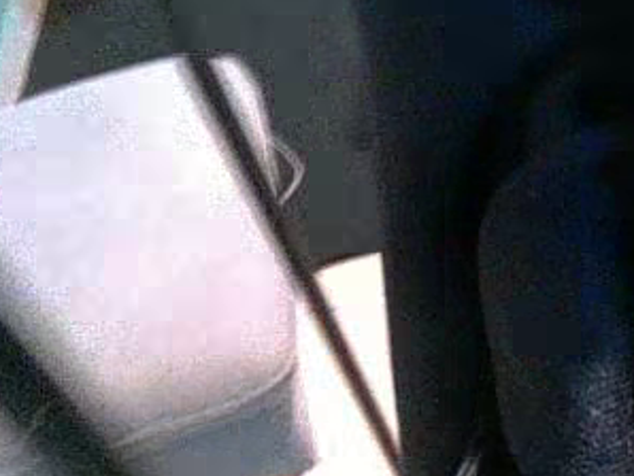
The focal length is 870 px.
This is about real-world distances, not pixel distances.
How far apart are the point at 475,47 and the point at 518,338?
0.094 feet

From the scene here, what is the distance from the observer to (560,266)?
67 mm

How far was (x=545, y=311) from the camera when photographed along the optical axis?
6.7 cm

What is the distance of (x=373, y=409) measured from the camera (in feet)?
2.19

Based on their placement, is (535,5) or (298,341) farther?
(298,341)

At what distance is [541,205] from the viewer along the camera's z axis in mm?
69

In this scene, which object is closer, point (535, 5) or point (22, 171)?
point (535, 5)

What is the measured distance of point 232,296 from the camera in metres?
0.71

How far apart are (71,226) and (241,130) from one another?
348mm

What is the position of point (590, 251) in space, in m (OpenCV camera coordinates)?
(0.022, 0.001, 0.066)

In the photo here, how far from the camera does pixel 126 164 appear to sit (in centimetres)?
87.8

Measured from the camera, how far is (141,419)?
68.3cm

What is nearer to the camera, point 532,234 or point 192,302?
point 532,234

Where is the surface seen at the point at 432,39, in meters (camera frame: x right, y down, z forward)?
(0.011, -0.019, 0.084)

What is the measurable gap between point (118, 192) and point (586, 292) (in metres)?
0.81

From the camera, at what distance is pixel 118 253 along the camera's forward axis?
0.78m

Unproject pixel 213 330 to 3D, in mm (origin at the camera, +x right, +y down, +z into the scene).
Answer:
(-78, 73, 690)

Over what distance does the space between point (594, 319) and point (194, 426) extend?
2.150 feet

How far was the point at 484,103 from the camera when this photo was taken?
0.272ft
